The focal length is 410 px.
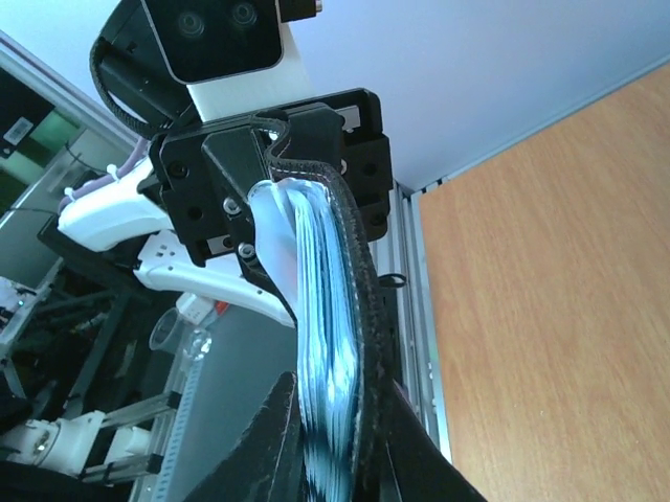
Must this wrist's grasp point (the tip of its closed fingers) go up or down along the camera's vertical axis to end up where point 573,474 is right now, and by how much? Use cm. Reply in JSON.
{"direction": "down", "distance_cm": 15.2}

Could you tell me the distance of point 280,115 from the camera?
0.518 feet

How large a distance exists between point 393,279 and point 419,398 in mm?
165

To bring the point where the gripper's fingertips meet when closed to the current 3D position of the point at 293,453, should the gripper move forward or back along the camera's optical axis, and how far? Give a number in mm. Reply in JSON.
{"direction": "back", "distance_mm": 37}

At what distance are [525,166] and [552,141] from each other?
0.047 metres

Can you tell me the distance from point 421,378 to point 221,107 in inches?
15.95

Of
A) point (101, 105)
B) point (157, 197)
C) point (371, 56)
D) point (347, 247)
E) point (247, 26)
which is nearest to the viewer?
point (347, 247)

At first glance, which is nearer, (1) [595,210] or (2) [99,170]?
(1) [595,210]

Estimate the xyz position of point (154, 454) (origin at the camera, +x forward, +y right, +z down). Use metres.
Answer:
(0.720, -0.314, 0.365)

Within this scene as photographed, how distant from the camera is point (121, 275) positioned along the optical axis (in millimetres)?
477

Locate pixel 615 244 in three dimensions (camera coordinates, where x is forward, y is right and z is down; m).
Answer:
(0.413, 0.287, -0.004)

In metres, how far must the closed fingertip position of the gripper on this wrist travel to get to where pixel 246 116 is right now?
0.116

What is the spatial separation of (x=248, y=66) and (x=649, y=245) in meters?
0.416

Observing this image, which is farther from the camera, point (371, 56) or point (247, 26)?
point (371, 56)

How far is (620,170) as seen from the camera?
1.486 ft

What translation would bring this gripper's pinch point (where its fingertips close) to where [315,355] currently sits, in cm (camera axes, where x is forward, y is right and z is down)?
(-2.1, -0.4, -1.4)

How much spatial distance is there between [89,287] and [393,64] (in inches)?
143.09

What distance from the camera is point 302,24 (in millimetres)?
551

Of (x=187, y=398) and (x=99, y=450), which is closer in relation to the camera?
(x=187, y=398)

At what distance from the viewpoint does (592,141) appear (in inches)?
19.65

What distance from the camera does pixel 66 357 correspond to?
3133 millimetres

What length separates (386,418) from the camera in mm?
65

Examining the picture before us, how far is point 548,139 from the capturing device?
1.796 feet

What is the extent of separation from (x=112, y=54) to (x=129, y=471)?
2.569 ft

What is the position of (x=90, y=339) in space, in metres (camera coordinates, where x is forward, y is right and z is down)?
(3.437, -2.033, 0.770)

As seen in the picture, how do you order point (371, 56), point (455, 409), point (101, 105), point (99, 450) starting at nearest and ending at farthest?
point (455, 409) → point (371, 56) → point (101, 105) → point (99, 450)

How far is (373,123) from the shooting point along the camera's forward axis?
0.185m
